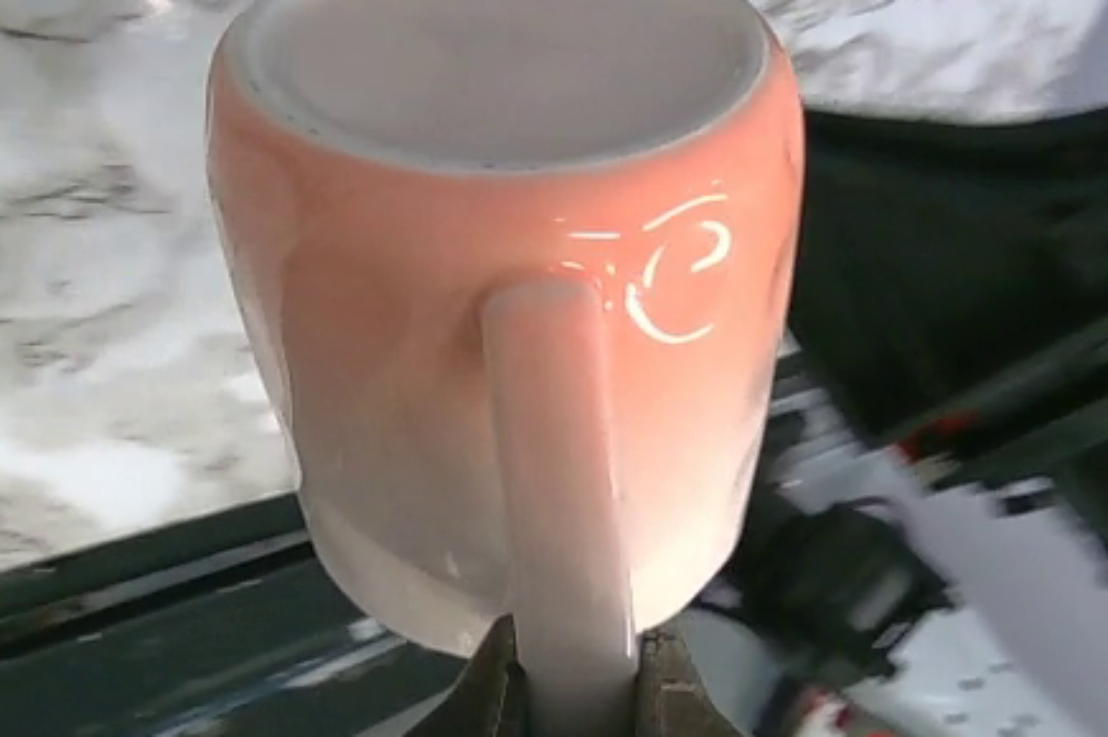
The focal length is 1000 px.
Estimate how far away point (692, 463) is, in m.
0.149
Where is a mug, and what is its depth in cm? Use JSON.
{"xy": [481, 133], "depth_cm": 11.8}
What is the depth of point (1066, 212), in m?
0.199
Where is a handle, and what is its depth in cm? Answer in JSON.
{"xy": [547, 362], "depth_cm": 11.4}
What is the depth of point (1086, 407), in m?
0.212
